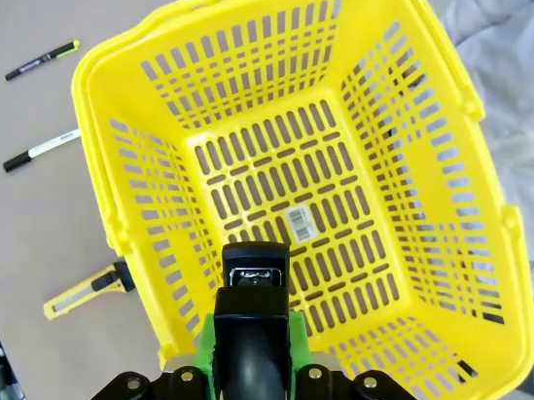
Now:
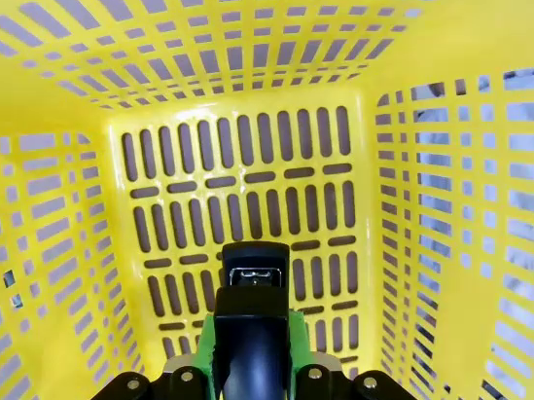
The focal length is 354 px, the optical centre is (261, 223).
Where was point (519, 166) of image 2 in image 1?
[405, 72]
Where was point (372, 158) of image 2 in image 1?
[350, 123]
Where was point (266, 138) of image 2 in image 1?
[283, 129]
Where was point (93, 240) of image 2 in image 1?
[192, 206]
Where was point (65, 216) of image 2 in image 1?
[176, 184]
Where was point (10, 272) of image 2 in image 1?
[157, 198]
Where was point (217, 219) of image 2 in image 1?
[266, 185]
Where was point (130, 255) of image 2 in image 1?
[214, 223]
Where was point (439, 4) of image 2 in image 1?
[341, 18]
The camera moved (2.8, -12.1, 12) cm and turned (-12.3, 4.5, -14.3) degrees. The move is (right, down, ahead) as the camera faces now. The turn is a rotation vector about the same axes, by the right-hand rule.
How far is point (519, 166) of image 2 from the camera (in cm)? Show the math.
Same point in image 1: (405, 72)
Lens distortion: too large to triangulate
Depth by eye ≈ 11.2 cm
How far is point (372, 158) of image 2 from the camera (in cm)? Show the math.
Same point in image 1: (350, 123)
Lens distortion: small
Corrected for the turn = (350, 123) rotated by (12.3, -4.5, 14.3) degrees = (360, 62)
Disparity in y = 62 - 158 = -96 px
Pixels from centre = 62 - 223 = -161 px
Depth = (focal length * move down - pixels from centre * move ahead) / disparity = (354 * (-12.1) - (-161) * 12) / (-96) = (-4283.4 - (-1932)) / (-96) = -2351.4 / (-96) = 24.5 cm
